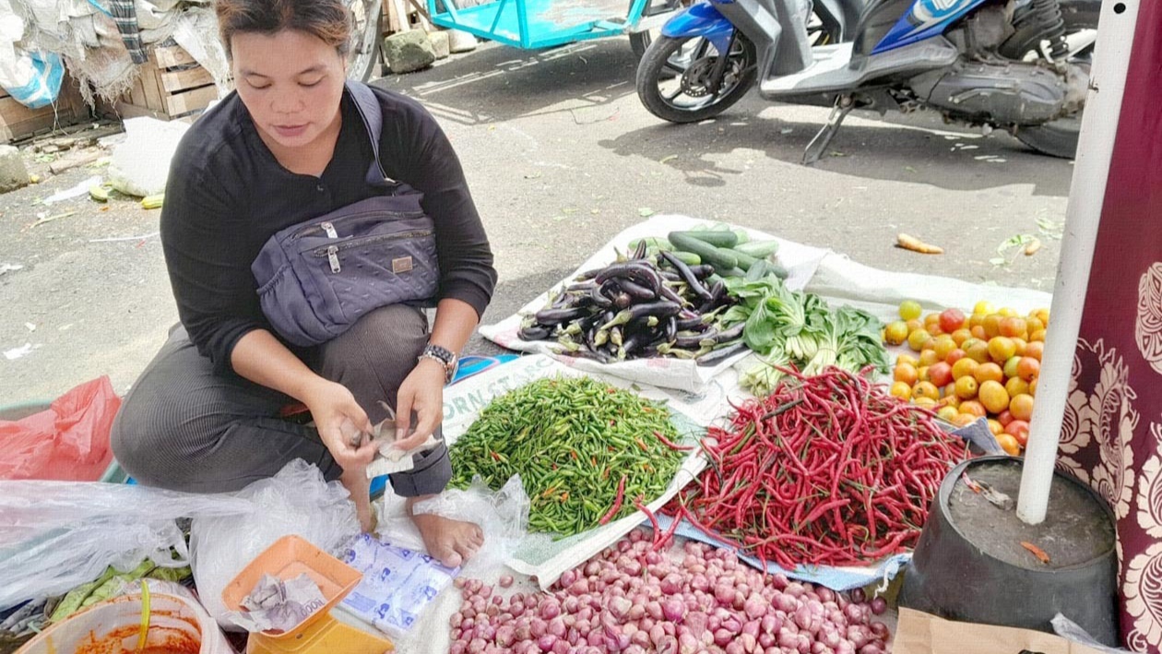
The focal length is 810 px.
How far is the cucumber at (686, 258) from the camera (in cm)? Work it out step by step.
Edges: (667, 251), (701, 261)
True size: about 15.8 cm
Size in the image = sqrt((701 - 667)^2 + (261 - 251)^2) = 35 px
Depth = focal length * true size / size in the image = 810 * 15.8 / 35 = 365.7 cm
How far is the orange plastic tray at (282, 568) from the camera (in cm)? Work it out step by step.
Edges: (264, 635), (341, 561)
True size: about 25.4 cm
Size in the image = sqrt((341 - 264)^2 + (635 - 561)^2) = 107 px
Depth = focal length * true size / size in the image = 810 * 25.4 / 107 = 192.3 cm
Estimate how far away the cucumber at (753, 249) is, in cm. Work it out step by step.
Edges: (733, 249), (778, 247)
True size: about 21.1 cm
Size in the image = sqrt((778 - 733)^2 + (249 - 247)^2) = 45 px
Depth = focal length * true size / size in the image = 810 * 21.1 / 45 = 379.8 cm
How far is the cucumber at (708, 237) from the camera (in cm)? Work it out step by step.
Edges: (669, 233), (738, 241)
True size: about 32.2 cm
Size in the image = sqrt((738 - 669)^2 + (241 - 233)^2) = 69 px
Depth = focal length * true size / size in the image = 810 * 32.2 / 69 = 378.0 cm
